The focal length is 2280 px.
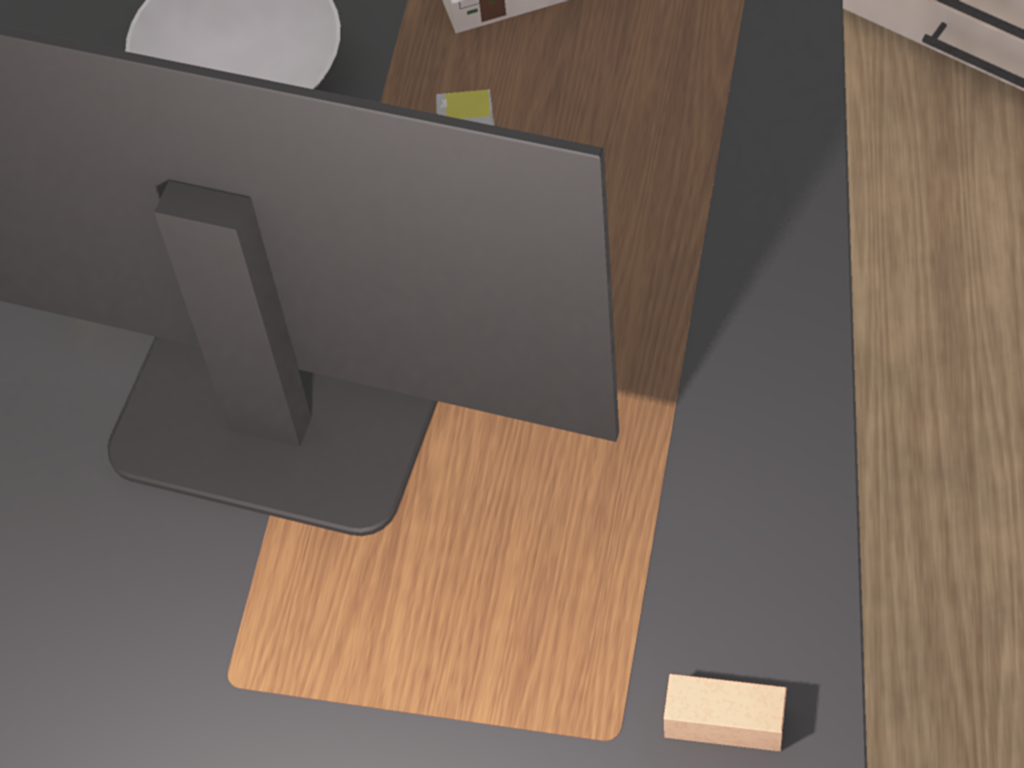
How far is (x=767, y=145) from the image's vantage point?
1.768m

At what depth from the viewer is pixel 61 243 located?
1.549 metres

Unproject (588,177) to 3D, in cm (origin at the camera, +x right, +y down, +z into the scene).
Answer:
(4.4, -11.8, 129.9)

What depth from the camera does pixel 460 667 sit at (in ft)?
5.097

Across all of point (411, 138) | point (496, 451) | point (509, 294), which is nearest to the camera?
point (411, 138)

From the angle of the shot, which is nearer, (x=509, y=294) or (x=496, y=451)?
(x=509, y=294)

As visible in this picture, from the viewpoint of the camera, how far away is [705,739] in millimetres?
1509

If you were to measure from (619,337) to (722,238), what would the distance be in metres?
0.118

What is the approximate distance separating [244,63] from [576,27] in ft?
0.885

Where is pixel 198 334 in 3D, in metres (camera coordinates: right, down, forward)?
(-0.212, -0.033, 1.543)

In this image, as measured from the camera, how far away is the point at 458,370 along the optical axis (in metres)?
1.533

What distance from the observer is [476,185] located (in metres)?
1.340

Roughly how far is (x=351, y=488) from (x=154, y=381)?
0.177 meters

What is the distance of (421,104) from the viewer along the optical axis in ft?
5.942

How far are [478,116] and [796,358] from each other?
11.77 inches

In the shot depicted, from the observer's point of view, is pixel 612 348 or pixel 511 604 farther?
pixel 511 604

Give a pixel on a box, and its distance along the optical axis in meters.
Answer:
(724, 712), 1.489 meters

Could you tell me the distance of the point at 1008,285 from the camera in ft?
8.441
